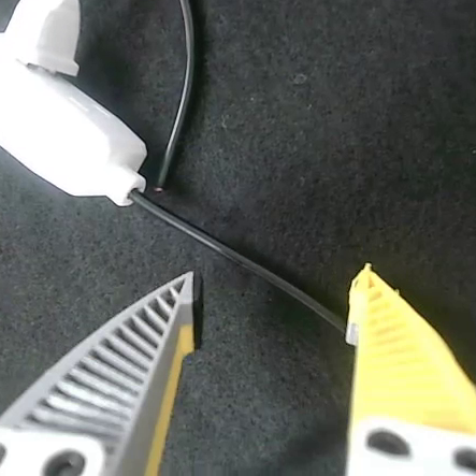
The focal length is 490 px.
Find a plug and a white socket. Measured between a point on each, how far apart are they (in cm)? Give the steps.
Plug: at (52, 13), depth ~ 13.5 cm
White socket: at (52, 128), depth ~ 12.8 cm
Gap in the image plane ~ 3.3 cm
Depth gap = 13.5 - 12.8 = 0.7 cm
Total distance = sqrt(gap in the image plane**2 + depth gap**2) = sqrt(3.3**2 + 0.7**2) = 3.4 cm
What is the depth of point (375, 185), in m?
0.128
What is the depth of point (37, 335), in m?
0.159
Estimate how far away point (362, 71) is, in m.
0.130
